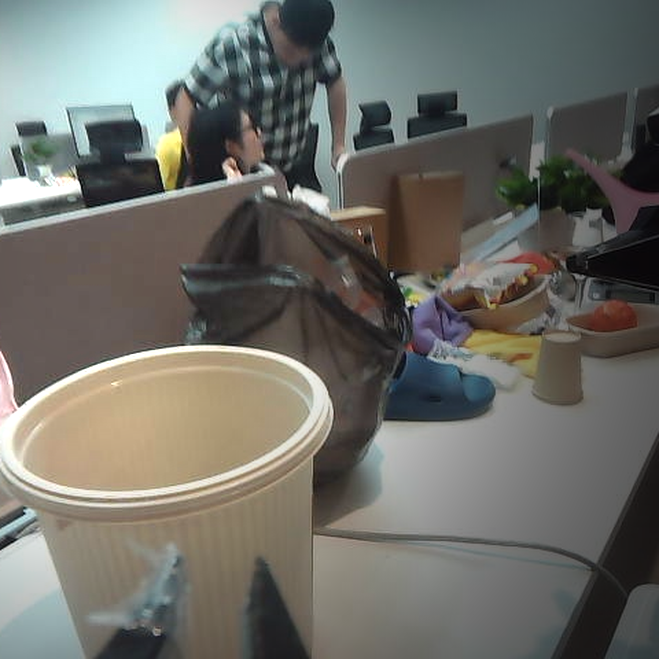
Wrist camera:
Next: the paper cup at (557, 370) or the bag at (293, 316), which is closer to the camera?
the bag
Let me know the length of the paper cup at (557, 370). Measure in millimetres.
around 113 millimeters
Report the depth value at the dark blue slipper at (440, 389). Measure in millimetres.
around 947 millimeters
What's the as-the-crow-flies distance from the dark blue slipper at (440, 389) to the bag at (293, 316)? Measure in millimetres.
around 412 millimeters
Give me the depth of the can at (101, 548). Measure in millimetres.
around 400 millimeters
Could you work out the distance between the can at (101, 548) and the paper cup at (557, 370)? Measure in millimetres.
around 765 millimeters
